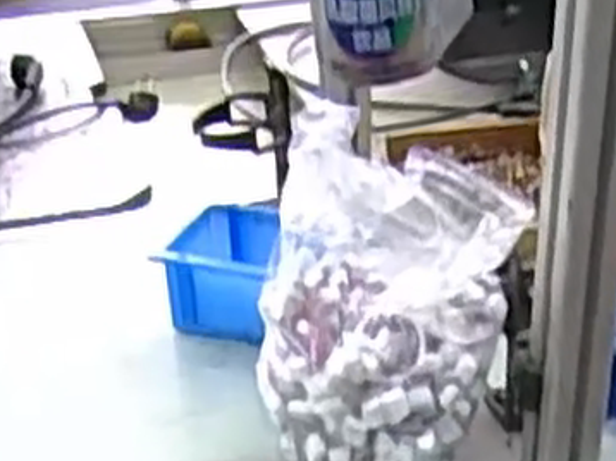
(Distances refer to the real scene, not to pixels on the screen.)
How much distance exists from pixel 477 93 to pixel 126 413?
668 millimetres

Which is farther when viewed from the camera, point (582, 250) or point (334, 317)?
point (334, 317)

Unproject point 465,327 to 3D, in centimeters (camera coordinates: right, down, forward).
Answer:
(9.9, 6.1, 77.9)

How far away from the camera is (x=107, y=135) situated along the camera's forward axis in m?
1.354

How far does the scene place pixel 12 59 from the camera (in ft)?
4.817

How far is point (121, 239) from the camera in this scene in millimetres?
1155

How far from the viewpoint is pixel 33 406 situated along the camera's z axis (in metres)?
0.898

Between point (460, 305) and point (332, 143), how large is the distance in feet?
0.428

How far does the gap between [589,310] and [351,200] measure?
167 mm

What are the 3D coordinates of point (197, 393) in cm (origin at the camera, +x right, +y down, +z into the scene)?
(-8.1, 11.9, 91.3)

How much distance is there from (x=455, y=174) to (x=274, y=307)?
0.466ft

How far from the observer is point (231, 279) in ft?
3.167

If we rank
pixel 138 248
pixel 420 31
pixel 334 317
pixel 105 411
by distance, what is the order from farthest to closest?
pixel 138 248
pixel 105 411
pixel 334 317
pixel 420 31

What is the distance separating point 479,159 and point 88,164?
0.402 m

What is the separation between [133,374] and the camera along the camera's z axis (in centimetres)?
94.1

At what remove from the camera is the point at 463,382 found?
0.749 meters

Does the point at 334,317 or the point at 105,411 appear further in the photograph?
the point at 105,411

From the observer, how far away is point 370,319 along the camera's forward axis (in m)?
0.760

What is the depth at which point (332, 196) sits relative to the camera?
0.798 metres

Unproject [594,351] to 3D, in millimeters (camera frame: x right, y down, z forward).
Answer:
(172, 73, 742)

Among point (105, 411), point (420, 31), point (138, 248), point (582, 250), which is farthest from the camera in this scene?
point (138, 248)

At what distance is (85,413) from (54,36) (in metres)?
0.778

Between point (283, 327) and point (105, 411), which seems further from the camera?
point (105, 411)
